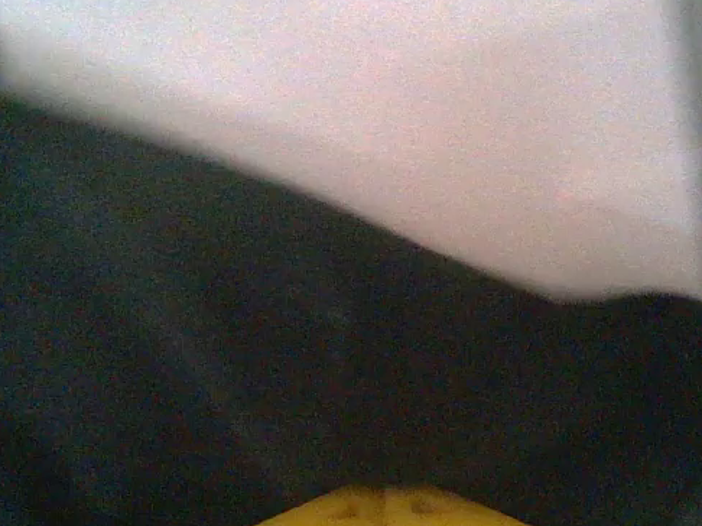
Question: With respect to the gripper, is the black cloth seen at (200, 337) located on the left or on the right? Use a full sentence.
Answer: To line up with the black cloth seen at (200, 337), the gripper must shift left.

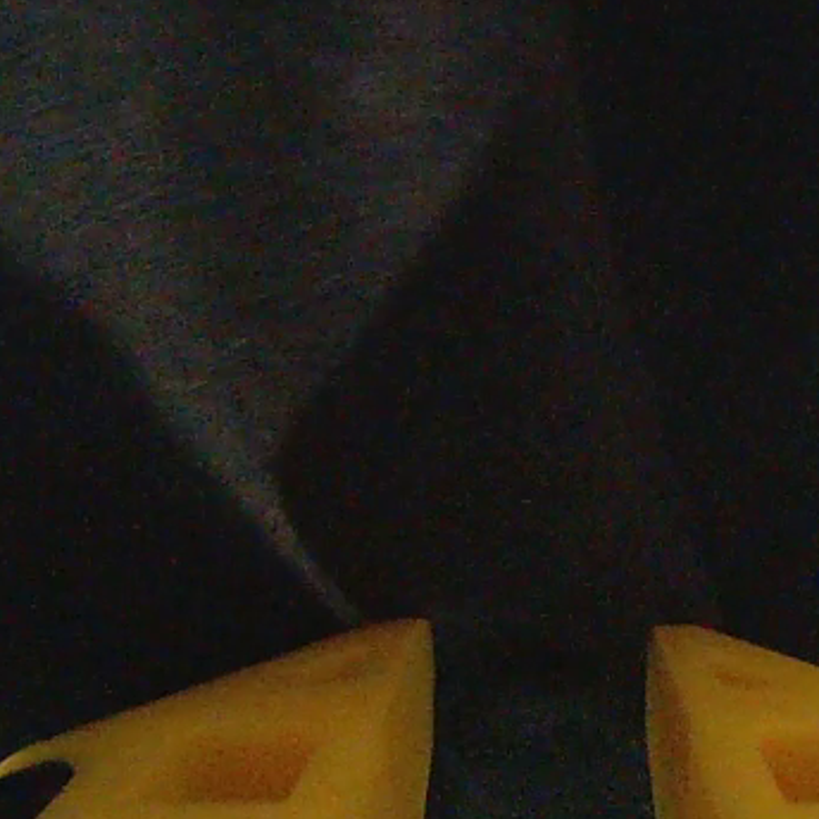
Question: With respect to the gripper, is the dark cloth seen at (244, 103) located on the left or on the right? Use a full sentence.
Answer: To line up with the dark cloth seen at (244, 103), the gripper must shift left.

